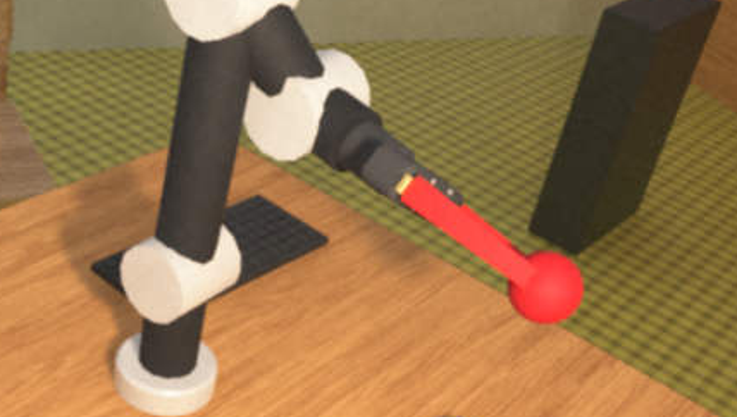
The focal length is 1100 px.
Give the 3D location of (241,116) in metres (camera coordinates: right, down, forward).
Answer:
(-0.114, -0.083, 0.988)

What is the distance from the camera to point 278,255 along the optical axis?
4.594 ft

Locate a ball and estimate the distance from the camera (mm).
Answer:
(548, 288), 840 mm

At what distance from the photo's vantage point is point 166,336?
3.592 ft

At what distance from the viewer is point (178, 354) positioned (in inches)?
43.65

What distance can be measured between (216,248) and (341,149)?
0.19m

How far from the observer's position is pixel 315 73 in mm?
977

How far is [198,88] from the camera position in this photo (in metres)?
0.95

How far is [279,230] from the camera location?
1.45 metres

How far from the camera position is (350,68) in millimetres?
1017

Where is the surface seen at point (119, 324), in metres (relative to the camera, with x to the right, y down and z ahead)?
(-0.284, 0.133, 1.234)

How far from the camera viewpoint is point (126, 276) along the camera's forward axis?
3.514ft

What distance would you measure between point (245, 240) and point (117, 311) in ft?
0.71
